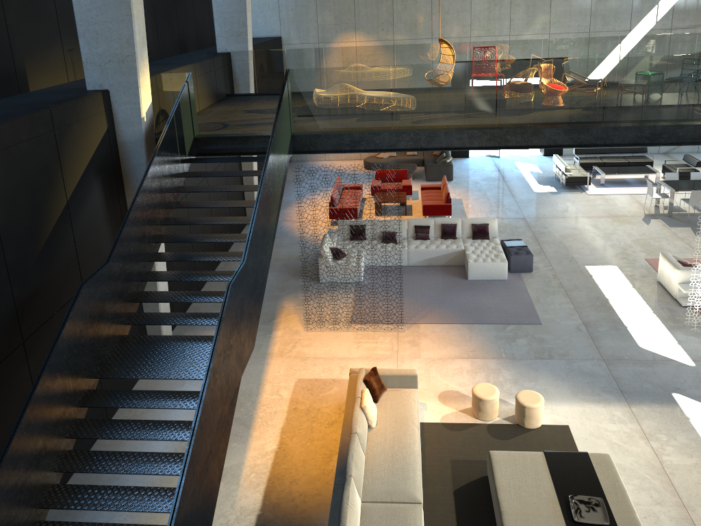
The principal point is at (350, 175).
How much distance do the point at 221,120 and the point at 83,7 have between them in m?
3.75

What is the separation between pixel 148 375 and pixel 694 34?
25655 mm

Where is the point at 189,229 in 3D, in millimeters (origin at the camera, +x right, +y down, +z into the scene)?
(-3394, 1153, 12699)

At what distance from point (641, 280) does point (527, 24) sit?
11.7m

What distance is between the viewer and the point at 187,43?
1640 centimetres

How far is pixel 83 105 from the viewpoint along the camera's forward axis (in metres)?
8.59

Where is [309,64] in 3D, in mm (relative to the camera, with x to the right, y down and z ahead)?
(-2124, -5759, 31326)

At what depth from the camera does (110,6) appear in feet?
29.5

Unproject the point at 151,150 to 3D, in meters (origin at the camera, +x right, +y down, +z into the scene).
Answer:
(-3.25, -0.41, 9.80)

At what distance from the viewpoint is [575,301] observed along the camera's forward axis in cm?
1210

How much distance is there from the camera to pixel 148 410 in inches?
370

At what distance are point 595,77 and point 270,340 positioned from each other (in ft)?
51.7

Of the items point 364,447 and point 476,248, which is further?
point 476,248

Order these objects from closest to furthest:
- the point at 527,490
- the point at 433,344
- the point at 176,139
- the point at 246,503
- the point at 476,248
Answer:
1. the point at 527,490
2. the point at 246,503
3. the point at 176,139
4. the point at 433,344
5. the point at 476,248

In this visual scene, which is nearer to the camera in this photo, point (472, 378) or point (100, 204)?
point (100, 204)

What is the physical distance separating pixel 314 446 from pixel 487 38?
16994 millimetres

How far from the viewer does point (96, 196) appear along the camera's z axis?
8.92m

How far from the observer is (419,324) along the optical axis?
1153 centimetres

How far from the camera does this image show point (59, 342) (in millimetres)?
6389

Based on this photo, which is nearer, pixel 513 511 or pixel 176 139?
pixel 513 511

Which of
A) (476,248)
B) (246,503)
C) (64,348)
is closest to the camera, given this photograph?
(64,348)

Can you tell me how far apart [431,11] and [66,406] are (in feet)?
60.7

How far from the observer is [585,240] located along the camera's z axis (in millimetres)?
15026
